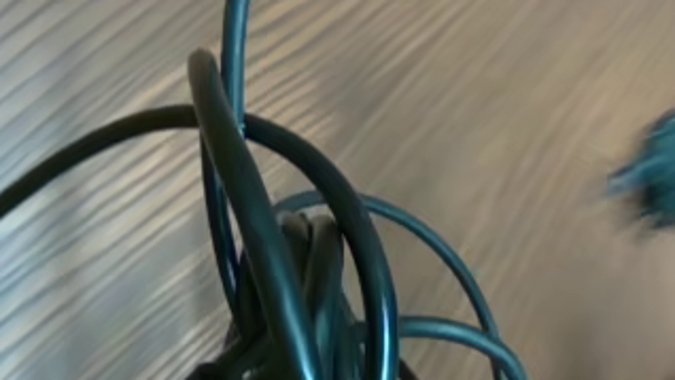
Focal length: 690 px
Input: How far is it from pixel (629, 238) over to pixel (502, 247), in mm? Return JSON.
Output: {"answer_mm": 120}
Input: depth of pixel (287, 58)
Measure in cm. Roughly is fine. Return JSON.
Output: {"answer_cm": 35}
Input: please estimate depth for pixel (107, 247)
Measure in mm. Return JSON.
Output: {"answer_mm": 282}
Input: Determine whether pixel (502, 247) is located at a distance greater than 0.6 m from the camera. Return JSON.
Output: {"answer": false}
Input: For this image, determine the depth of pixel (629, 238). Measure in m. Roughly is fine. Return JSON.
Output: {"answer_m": 0.46}
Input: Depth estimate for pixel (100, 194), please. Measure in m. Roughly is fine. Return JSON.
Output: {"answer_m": 0.29}
